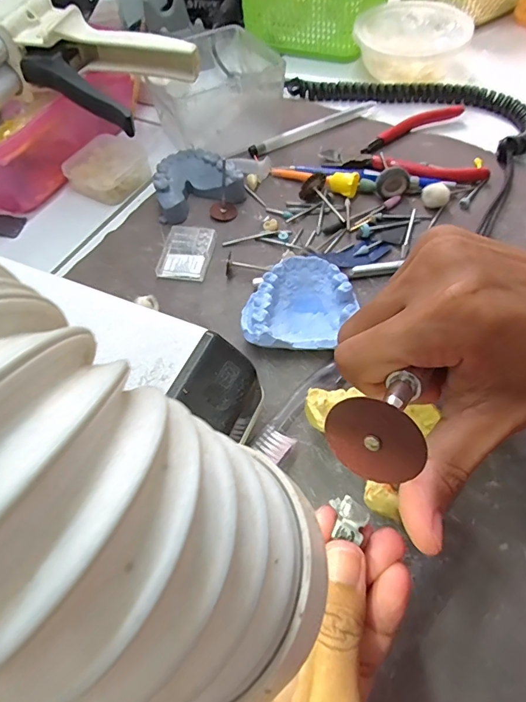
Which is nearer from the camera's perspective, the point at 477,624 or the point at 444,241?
the point at 444,241

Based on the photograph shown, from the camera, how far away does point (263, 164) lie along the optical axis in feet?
1.183

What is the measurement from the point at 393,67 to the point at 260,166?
0.539 feet

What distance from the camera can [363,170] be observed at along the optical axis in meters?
0.356

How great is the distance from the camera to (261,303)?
0.266 metres

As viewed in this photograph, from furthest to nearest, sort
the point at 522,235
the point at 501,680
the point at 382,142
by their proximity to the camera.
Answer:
the point at 382,142, the point at 522,235, the point at 501,680

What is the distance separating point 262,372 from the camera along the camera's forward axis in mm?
270

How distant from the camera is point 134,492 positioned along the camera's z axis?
66 mm

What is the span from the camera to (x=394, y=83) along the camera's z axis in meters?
0.411

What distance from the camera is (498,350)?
156 millimetres

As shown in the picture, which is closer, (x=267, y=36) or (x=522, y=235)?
(x=522, y=235)

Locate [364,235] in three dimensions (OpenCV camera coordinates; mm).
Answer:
(72, -82, 319)

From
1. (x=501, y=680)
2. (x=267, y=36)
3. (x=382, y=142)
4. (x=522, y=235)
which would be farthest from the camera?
(x=267, y=36)

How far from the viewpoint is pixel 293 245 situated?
32.0 cm

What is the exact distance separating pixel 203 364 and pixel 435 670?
15.9 centimetres

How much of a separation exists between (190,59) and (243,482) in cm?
35.0

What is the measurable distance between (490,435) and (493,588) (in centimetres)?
8.4

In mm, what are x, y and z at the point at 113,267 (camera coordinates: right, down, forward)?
(-106, -59, 320)

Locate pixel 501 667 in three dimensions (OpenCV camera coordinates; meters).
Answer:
(0.097, 0.129, 0.186)

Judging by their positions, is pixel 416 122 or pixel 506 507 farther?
pixel 416 122

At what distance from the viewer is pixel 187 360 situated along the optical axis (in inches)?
7.81

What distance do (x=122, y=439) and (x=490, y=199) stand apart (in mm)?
346

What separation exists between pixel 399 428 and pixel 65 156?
14.18 inches
